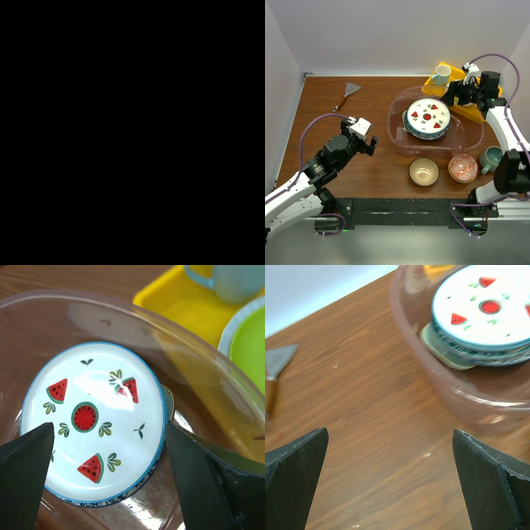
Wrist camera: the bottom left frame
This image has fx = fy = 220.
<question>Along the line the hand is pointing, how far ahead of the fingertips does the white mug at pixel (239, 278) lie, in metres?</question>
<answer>0.20</answer>
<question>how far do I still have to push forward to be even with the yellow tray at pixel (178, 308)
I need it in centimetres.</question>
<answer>25</answer>
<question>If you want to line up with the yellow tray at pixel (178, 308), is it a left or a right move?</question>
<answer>right</answer>
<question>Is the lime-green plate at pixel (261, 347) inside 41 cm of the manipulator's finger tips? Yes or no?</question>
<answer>yes</answer>
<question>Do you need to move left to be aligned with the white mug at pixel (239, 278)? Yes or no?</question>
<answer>no</answer>
